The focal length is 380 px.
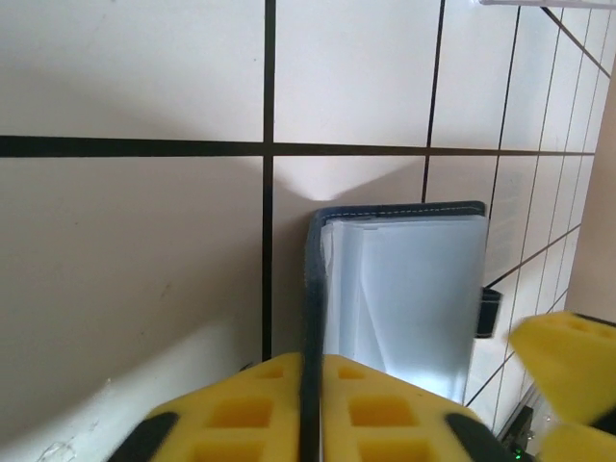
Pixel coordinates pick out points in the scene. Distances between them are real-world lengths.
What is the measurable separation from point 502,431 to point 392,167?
0.412 metres

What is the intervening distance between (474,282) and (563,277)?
48.2 centimetres

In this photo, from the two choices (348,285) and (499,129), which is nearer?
(348,285)

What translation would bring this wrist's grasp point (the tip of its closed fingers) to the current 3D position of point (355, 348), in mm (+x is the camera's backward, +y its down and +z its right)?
(-46, 8, 17)

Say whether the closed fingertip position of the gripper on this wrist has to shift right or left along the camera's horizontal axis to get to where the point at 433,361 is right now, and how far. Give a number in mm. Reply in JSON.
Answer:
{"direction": "right", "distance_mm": 50}

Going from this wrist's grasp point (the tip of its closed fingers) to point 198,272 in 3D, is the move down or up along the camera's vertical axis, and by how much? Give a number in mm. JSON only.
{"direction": "up", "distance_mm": 23}

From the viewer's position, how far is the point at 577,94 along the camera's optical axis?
39.1cm

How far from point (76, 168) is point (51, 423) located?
5.6 cm

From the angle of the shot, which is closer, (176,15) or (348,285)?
(176,15)

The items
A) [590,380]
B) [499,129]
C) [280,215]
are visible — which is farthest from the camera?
[499,129]

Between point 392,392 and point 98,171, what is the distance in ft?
0.246

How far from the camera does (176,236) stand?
97 millimetres

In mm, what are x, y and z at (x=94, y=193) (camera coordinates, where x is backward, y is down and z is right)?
(-81, -8, -45)

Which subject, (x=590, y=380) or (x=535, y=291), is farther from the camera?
(x=535, y=291)

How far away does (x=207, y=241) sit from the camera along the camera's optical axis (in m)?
0.104

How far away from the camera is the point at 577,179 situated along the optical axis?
47.2 cm

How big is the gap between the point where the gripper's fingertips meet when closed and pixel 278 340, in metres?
0.039

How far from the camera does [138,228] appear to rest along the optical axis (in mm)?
89

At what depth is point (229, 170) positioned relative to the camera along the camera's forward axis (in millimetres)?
105

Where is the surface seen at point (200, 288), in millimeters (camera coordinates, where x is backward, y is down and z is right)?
(-105, 15, -29)

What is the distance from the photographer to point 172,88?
0.292ft

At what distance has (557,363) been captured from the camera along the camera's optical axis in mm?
174

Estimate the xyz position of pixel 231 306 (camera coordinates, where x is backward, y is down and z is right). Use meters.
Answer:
(-0.114, 0.022, -0.022)

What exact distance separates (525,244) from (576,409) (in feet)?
0.649

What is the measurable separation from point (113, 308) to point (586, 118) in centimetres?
53.7

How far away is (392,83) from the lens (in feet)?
0.498

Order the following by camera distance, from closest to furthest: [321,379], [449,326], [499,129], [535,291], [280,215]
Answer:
1. [321,379]
2. [280,215]
3. [449,326]
4. [499,129]
5. [535,291]
